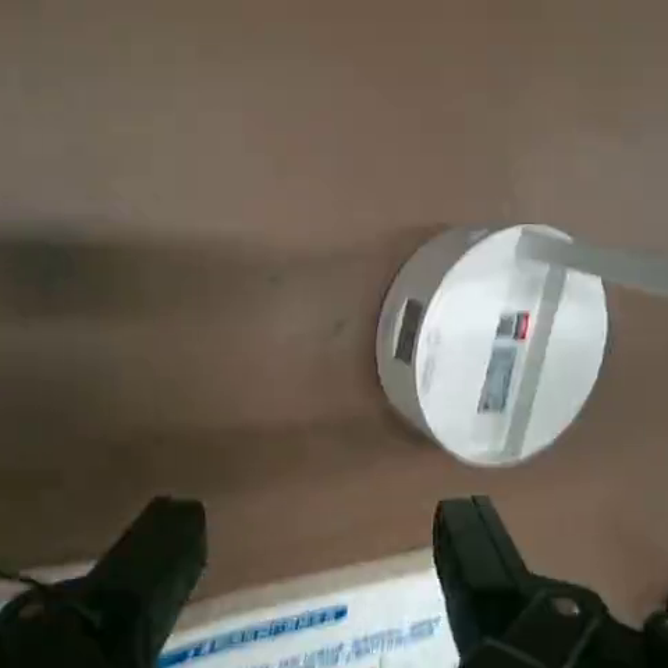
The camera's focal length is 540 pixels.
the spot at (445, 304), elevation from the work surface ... 3.6 cm
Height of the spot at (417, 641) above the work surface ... 1.5 cm
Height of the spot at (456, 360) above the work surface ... 3.6 cm
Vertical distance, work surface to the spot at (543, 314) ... 3.0 cm
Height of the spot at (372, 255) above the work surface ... 0.0 cm
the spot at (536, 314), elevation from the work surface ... 2.8 cm
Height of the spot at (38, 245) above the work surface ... 0.0 cm
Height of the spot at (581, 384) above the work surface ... 3.6 cm
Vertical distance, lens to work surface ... 22.4 cm
